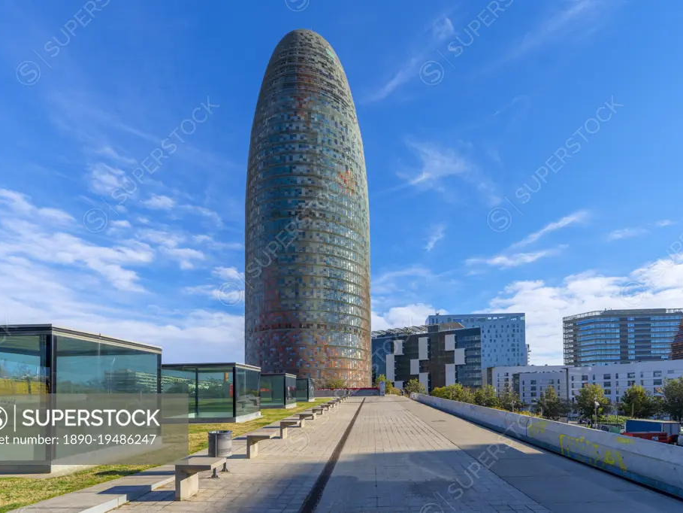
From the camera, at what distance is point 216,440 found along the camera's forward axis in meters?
15.0

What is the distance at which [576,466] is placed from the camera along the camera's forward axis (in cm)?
1515

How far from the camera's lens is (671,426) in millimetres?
32717

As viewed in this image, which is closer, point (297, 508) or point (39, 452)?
point (297, 508)

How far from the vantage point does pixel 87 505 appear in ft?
33.8

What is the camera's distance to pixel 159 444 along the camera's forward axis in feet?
64.1

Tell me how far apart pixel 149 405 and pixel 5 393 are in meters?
5.33

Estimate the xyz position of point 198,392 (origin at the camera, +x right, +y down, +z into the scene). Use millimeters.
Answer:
(-8430, 8027, 32034)

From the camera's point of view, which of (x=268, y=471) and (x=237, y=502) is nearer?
(x=237, y=502)

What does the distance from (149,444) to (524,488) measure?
12807 millimetres

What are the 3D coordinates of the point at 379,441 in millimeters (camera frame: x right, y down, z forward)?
(1529, 7517, 21814)

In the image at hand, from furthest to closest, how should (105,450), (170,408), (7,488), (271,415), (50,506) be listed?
(271,415), (170,408), (105,450), (7,488), (50,506)

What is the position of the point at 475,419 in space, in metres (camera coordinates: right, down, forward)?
(7.96, 9.63, 31.67)

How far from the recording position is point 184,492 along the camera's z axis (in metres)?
11.5

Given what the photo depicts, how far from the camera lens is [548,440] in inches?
742

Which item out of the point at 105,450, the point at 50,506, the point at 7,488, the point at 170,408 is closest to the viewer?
the point at 50,506

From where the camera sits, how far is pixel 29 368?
15.4m

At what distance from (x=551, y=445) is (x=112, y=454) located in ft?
47.7

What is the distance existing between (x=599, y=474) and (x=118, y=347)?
1584 centimetres

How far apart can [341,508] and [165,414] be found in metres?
22.2

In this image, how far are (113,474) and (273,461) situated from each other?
4.46m

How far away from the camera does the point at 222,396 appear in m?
32.3

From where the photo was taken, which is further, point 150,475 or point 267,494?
point 150,475
